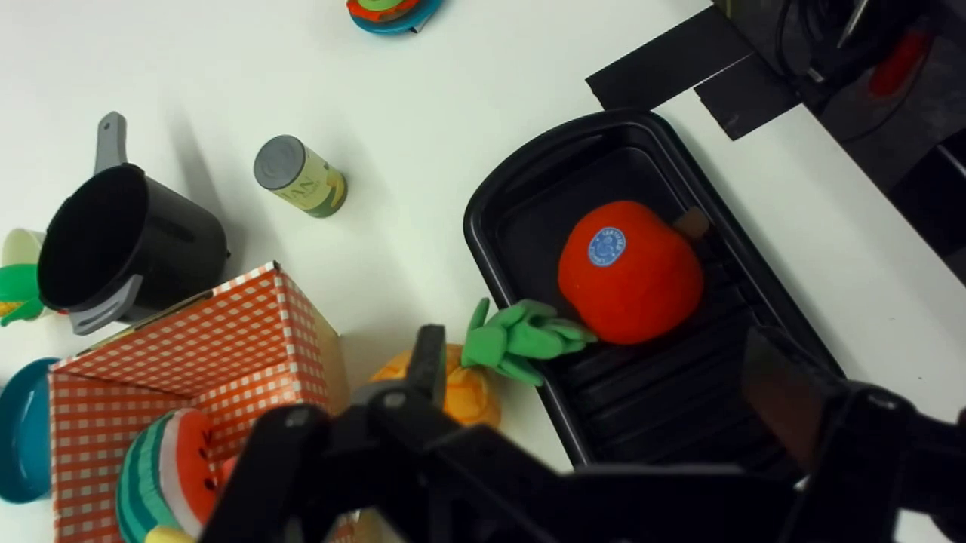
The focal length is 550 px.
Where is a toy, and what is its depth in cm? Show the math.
Position in the image: (629, 274)
Endpoints: (577, 223), (678, 323)
Span in the image = sqrt((678 - 577)^2 + (323 - 223)^2) = 142 px
Real span ≈ 7.9 cm
Distance from the camera = focal length * real span / span in the image = 550 * 7.9 / 142 = 30.6 cm
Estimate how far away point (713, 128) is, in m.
0.380
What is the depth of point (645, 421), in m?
0.342
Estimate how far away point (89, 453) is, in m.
0.359
